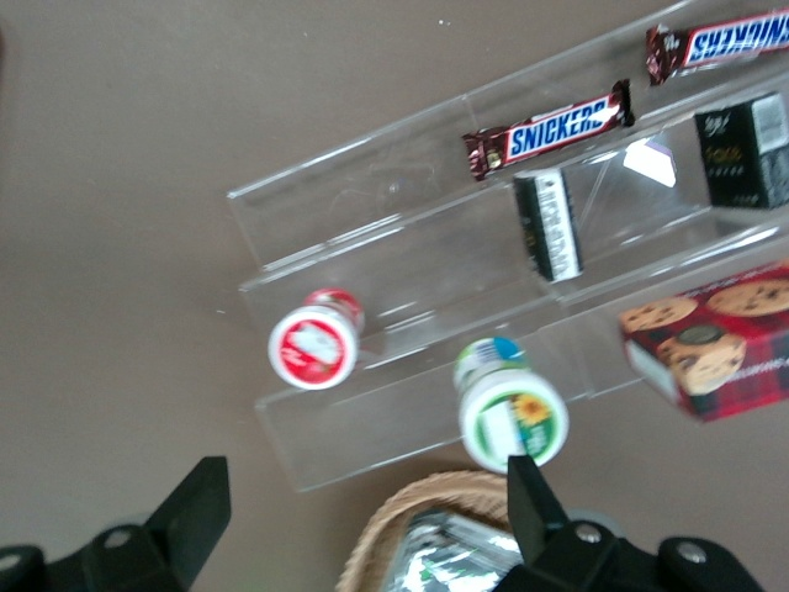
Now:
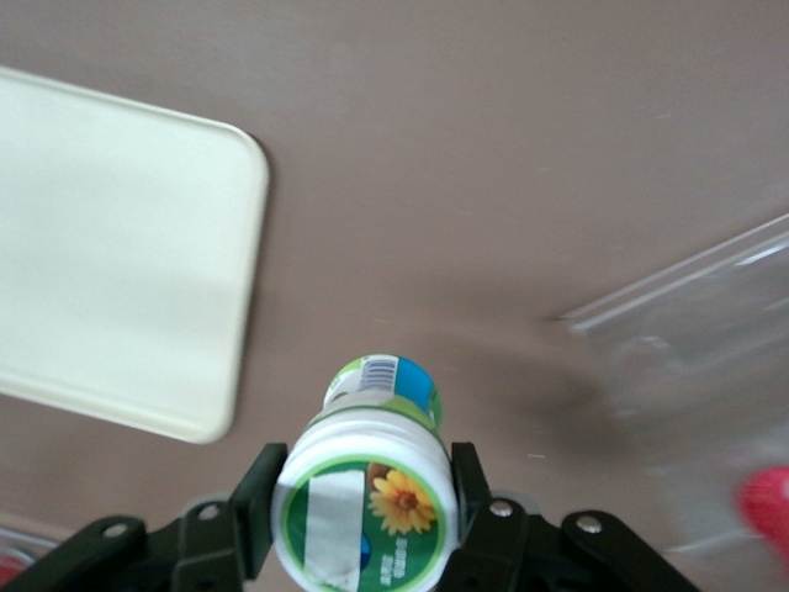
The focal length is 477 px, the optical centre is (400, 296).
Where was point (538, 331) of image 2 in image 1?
[216, 201]
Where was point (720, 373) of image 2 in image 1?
[358, 250]
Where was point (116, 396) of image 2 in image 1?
out of view
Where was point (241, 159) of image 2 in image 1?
out of view
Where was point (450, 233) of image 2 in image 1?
[146, 112]
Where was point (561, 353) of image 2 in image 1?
[235, 222]
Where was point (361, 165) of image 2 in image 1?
[74, 46]
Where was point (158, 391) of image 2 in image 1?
out of view
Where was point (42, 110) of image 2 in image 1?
out of view
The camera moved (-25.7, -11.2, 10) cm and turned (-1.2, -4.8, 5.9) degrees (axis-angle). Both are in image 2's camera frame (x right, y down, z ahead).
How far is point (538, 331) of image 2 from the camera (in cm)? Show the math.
In image 1: (216, 201)
Lens distortion: small
Without the rotation = (216, 201) rotated by (1.2, 4.8, -5.9) degrees = (251, 210)
Parallax in x = 251 - 538 = -287 px
Pixels from centre = 251 - 400 = -149 px
Depth = (focal length * move right - pixels from centre * move ahead) / parallax = (477 * (-25.7) - (-149) * 10) / (-287) = (-12258.9 - (-1490)) / (-287) = -10768.9 / (-287) = 37.5 cm
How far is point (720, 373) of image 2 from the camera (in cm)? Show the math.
In image 1: (358, 250)
Lens distortion: small
Without the rotation = (358, 250) rotated by (1.2, 4.8, -5.9) degrees = (393, 243)
Parallax in x = 393 - 720 = -327 px
Pixels from centre = 393 - 400 = -7 px
Depth = (focal length * move right - pixels from centre * move ahead) / parallax = (477 * (-25.7) - (-7) * 10) / (-327) = (-12258.9 - (-70)) / (-327) = -12188.9 / (-327) = 37.3 cm
